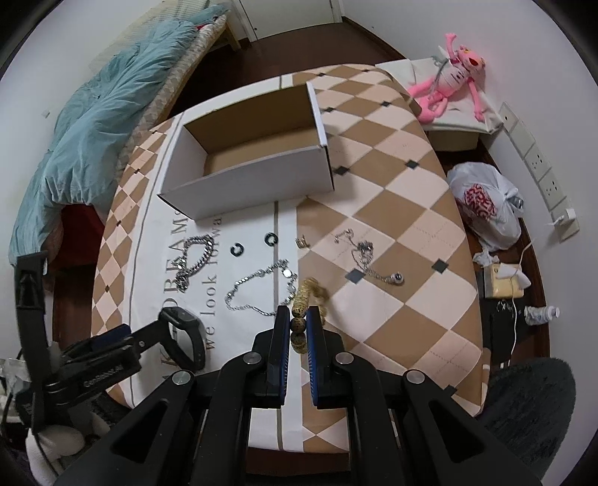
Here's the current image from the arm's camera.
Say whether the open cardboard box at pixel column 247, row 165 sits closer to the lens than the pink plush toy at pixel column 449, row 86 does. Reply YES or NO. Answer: YES
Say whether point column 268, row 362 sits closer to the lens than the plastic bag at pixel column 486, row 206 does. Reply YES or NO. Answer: YES
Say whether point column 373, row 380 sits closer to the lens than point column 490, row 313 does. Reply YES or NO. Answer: YES
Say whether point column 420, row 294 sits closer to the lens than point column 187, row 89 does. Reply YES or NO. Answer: YES
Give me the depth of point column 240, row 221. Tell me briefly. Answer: Roughly 256mm.
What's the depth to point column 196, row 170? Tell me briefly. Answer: Somewhere near 278mm.
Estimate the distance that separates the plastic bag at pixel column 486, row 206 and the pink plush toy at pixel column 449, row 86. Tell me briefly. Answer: About 446mm apart.
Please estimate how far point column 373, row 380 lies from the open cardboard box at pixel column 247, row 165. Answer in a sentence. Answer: I'd say 188mm.
